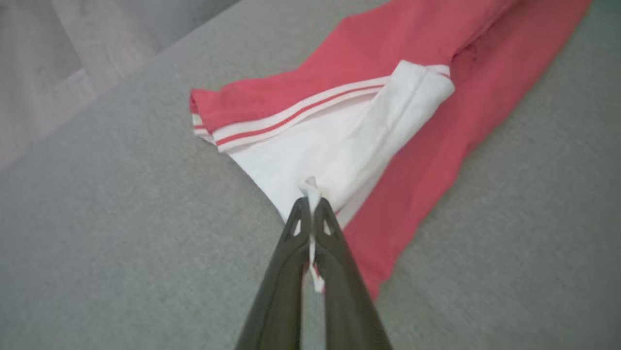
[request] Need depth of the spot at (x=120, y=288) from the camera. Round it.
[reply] About 16 centimetres
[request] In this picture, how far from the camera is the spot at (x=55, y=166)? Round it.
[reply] About 22 centimetres
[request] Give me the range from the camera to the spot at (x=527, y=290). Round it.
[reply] About 15 centimetres
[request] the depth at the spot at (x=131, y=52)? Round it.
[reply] About 80 centimetres
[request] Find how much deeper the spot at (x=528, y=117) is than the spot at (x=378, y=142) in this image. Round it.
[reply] About 5 centimetres
